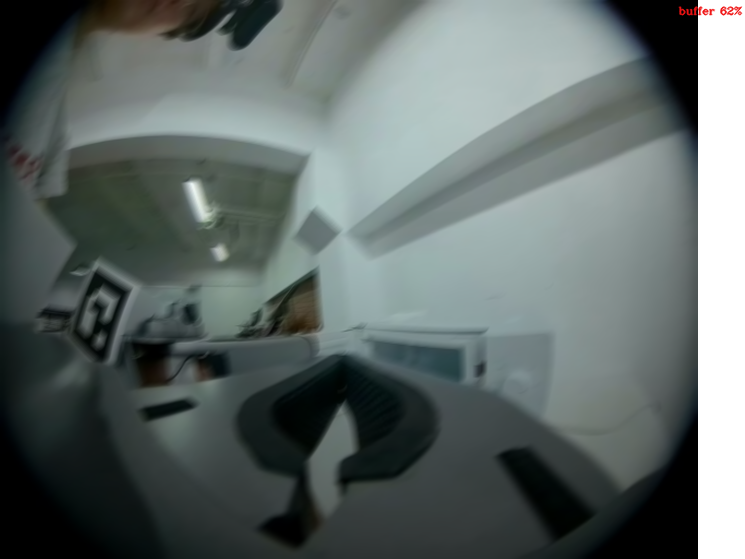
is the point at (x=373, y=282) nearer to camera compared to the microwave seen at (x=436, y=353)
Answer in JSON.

{"value": false}

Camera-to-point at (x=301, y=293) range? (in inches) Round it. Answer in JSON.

{"value_in": 83}

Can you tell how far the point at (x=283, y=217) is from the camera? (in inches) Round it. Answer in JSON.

{"value_in": 111}

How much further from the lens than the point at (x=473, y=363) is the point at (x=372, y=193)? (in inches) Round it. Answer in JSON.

{"value_in": 19}

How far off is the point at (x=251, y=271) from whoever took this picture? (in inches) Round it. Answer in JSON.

{"value_in": 188}

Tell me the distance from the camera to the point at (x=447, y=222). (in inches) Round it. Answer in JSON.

{"value_in": 22}

